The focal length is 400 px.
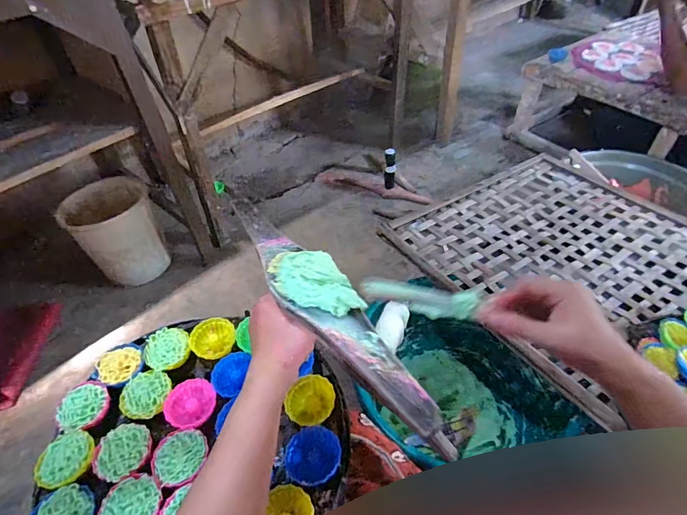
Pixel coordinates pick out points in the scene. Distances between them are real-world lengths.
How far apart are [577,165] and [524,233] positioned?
0.41 metres

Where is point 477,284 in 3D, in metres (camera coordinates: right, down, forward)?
(0.277, 0.055, 0.826)

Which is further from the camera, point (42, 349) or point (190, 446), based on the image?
point (42, 349)

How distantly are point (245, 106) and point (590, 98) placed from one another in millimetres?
1267

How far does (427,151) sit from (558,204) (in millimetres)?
729

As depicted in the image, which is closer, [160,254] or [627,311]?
[627,311]

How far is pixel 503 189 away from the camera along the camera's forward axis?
1036 mm

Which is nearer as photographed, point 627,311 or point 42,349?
point 627,311

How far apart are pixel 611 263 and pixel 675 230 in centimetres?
18.9

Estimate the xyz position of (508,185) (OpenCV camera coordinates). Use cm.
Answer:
(43.1, -18.9, 104.2)

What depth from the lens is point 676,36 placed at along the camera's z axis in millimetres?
1081

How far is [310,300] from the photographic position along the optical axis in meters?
0.33

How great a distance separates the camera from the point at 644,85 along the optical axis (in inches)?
47.90

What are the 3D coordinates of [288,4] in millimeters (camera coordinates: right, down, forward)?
(-208, -959, 1512)

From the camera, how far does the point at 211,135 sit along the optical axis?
5.490ft

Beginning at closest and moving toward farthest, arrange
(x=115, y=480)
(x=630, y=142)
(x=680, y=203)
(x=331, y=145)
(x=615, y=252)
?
(x=115, y=480) → (x=615, y=252) → (x=680, y=203) → (x=630, y=142) → (x=331, y=145)

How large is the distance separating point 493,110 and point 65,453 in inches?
73.62

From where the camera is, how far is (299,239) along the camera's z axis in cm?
128.6

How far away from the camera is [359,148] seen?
164.3 cm

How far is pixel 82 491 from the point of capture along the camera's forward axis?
426 mm

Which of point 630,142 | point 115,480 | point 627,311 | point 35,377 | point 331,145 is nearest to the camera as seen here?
point 115,480

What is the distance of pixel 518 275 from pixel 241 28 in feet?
4.34

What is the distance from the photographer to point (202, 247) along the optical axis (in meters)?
1.19
